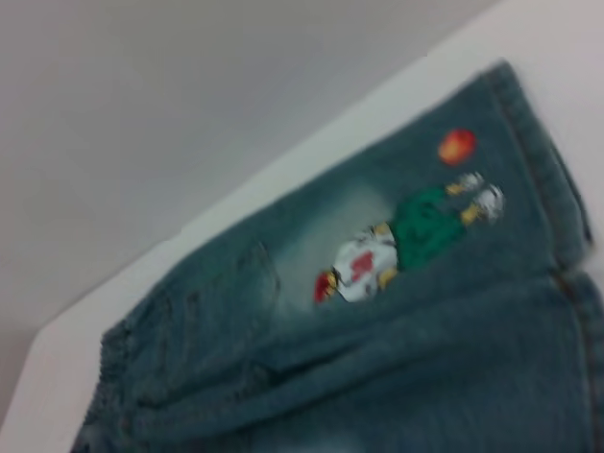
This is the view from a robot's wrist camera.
whats closer to the camera the spot at pixel [132, 24] or the spot at pixel [575, 209]
Answer: spot at pixel [575, 209]
camera to the spot at pixel [82, 38] distance pls
Report lengths in centimeters. Just the number.
Answer: 49.9
Now find how far the spot at pixel [70, 62] is from the spot at pixel [176, 43]. Report lengths in centimeters. Just the number.
Answer: 9.7
Tell me how far into the scene the spot at pixel [504, 44] sits, measured from the camera. Report lengths in centimeters. Just the number.
Answer: 44.3
The spot at pixel [132, 24] is how far from the spot at pixel [575, 209], in centimeters? Just the number.
Answer: 37.2
Find the depth of the spot at pixel [176, 43]. Report lengths in centimeters. Just the number.
Answer: 50.4
